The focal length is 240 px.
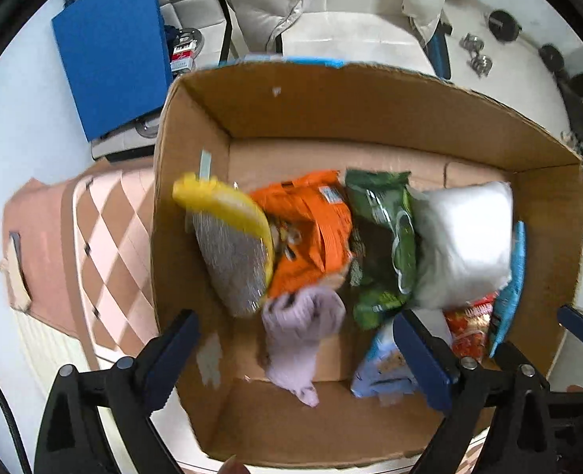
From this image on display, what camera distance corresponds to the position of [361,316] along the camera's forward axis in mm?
159

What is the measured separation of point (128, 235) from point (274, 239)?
164mm

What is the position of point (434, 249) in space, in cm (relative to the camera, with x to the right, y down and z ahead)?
(10.5, 0.9, 15.7)

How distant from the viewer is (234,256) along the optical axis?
0.14 meters

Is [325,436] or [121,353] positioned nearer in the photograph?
[325,436]

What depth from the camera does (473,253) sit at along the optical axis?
143 mm

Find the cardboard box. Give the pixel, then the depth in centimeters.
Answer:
[373,107], 12.5 centimeters

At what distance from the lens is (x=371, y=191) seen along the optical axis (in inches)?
5.93

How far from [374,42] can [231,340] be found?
0.70m

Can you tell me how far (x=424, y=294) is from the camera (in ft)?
0.55

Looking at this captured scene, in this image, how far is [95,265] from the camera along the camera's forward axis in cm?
21.7

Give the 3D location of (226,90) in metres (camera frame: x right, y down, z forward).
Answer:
(-0.035, -0.078, 0.110)

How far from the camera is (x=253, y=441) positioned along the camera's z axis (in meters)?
0.14

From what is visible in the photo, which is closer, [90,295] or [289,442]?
[289,442]

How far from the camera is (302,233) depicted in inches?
6.03

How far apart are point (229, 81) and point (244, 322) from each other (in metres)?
0.19

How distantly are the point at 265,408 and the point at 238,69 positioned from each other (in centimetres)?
24.3
